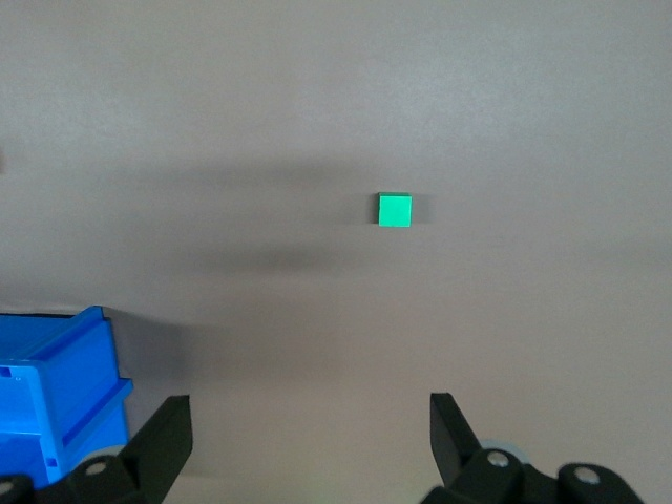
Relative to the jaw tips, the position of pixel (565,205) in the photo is higher.
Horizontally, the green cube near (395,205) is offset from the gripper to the right.
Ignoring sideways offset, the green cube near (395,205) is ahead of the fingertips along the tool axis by 306 mm.
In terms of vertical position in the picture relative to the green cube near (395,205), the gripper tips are further down.
